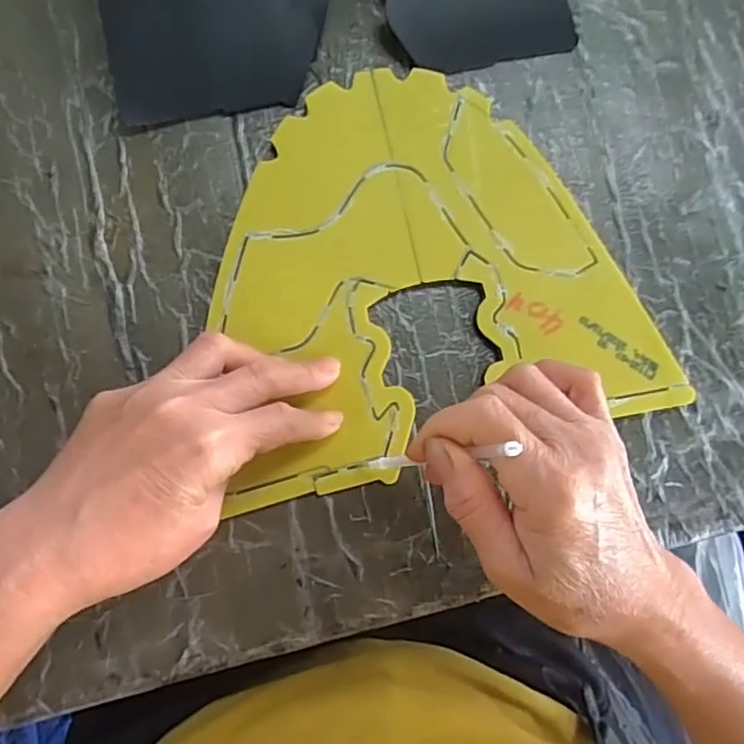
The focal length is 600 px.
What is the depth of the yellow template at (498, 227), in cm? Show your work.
Opposite edges: (221, 514), (694, 390)
Real span: about 26.4 cm
Span in the image = sqrt((694 - 221)^2 + (514 - 390)^2) = 489 px
Distance from the camera = focal length * real span / span in the image = 600 * 26.4 / 489 = 32.4 cm
